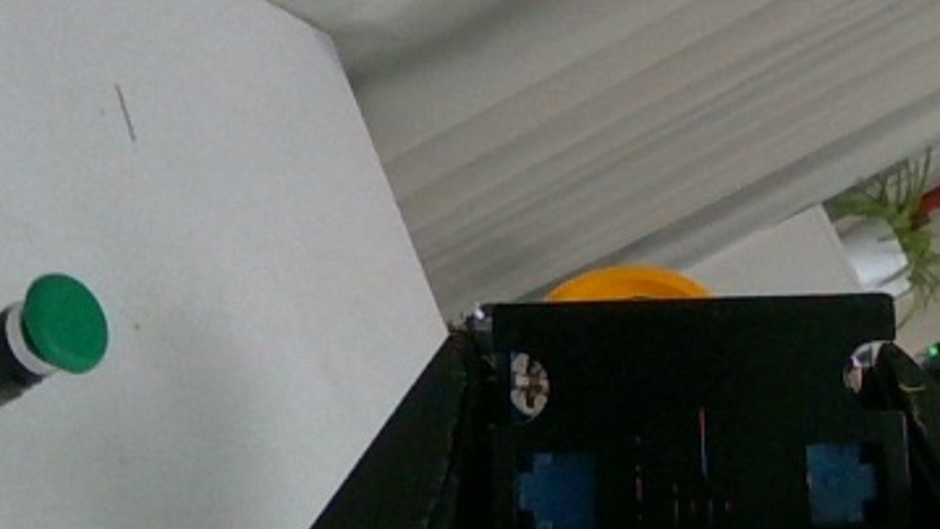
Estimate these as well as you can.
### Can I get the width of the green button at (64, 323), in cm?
2.9 centimetres

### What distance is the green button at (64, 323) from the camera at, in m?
0.373 metres

